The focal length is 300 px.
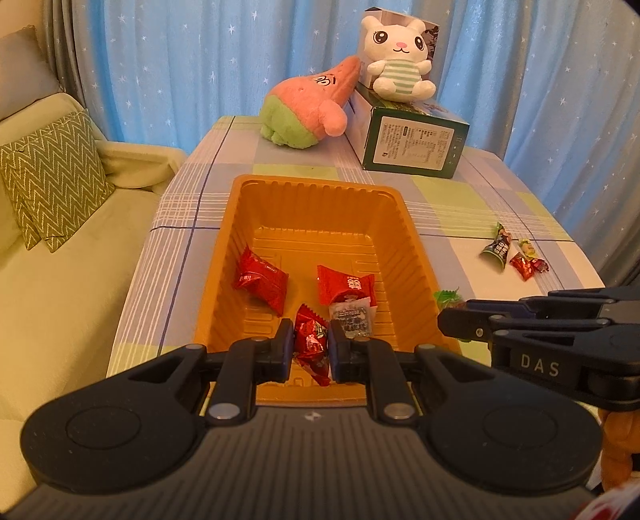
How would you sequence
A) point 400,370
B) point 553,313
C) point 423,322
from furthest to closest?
point 423,322 → point 553,313 → point 400,370

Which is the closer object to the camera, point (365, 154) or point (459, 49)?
point (365, 154)

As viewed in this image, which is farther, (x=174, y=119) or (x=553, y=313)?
(x=174, y=119)

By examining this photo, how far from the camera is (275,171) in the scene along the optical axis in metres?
0.503

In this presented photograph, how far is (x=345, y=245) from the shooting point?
0.391m

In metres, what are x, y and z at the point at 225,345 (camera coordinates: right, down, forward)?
(-0.073, 0.078, 0.235)

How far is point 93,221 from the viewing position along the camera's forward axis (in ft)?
2.728

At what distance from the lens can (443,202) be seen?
0.494 meters

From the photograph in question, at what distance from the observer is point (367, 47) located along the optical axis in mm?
450

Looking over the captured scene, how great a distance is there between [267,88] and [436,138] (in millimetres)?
550

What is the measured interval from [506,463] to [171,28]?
1157mm

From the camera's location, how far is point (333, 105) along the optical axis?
51.2cm

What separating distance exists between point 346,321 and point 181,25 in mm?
1026

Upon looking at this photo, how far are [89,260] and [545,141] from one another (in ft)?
4.881

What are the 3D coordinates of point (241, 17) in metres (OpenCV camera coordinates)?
(-0.203, -0.679, 0.642)

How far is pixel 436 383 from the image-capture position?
7.3 centimetres

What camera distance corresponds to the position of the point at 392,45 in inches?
16.67

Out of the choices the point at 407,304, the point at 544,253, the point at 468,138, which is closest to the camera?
the point at 407,304

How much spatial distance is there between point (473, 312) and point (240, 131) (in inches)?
23.88

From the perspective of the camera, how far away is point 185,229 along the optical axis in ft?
1.232

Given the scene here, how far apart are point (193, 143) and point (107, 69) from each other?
523 mm

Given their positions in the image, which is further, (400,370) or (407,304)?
(407,304)

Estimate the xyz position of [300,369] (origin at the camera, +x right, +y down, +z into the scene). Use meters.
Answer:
(-0.011, 0.109, 0.264)
